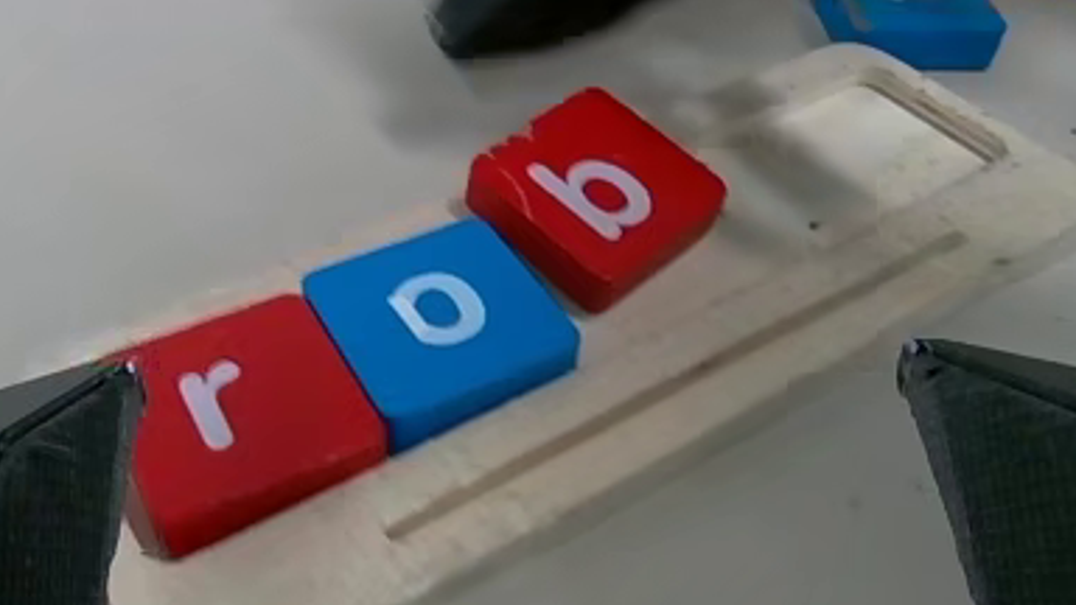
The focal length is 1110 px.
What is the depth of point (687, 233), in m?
0.17
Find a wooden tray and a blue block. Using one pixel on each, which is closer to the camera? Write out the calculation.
Wooden tray: at (847, 256), depth ≈ 17.4 cm
Blue block: at (909, 7), depth ≈ 21.6 cm
Compare the depths: 17.4 < 21.6
Closer to the camera: wooden tray
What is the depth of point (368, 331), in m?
0.15
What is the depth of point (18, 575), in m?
0.07
